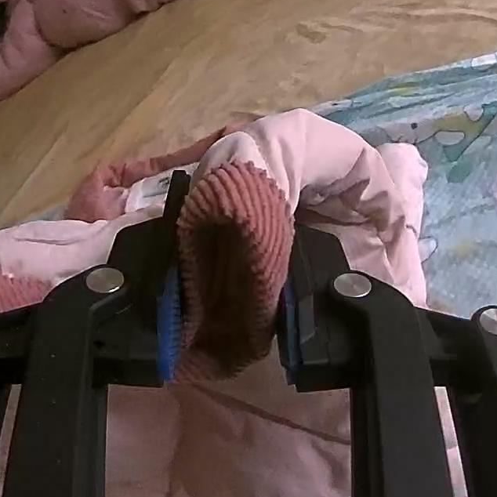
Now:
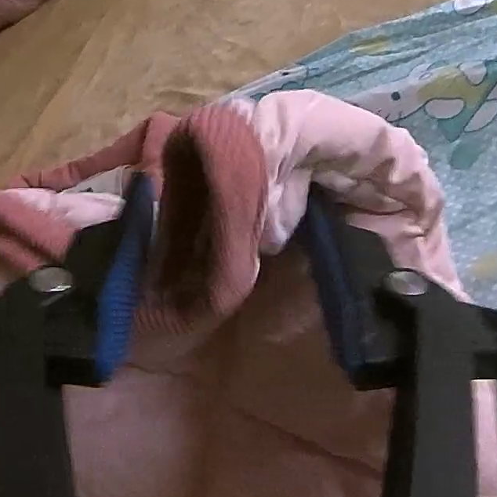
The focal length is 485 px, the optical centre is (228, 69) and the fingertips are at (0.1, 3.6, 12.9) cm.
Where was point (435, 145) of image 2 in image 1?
[438, 164]
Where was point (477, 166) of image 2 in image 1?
[467, 180]
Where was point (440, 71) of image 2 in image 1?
[449, 110]
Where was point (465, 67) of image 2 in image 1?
[468, 108]
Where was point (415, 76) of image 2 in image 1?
[432, 113]
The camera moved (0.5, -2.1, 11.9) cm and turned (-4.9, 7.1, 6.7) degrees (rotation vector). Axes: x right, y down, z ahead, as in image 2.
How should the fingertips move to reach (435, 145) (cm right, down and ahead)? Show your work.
In image 1: (438, 164)
Lens distortion: too large to triangulate
Depth ≈ 29.8 cm
Right of the camera ≈ 13.7 cm
Down from the camera ≈ 5.1 cm
Offset = (right, down, depth) - fingertips = (13.7, 5.1, 29.8) - (0.1, 3.6, 12.9) = (13.6, 1.5, 16.9) cm
Is that point where the fingertips would close? no
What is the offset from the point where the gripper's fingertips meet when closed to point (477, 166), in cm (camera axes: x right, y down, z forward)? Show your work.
In image 1: (467, 180)
Lens distortion: too large to triangulate
Depth ≈ 27.0 cm
Right of the camera ≈ 15.5 cm
Down from the camera ≈ 6.1 cm
Offset = (right, down, depth) - fingertips = (15.5, 6.1, 27.0) - (0.1, 3.6, 12.9) = (15.4, 2.5, 14.1) cm
Is that point where the fingertips would close? no
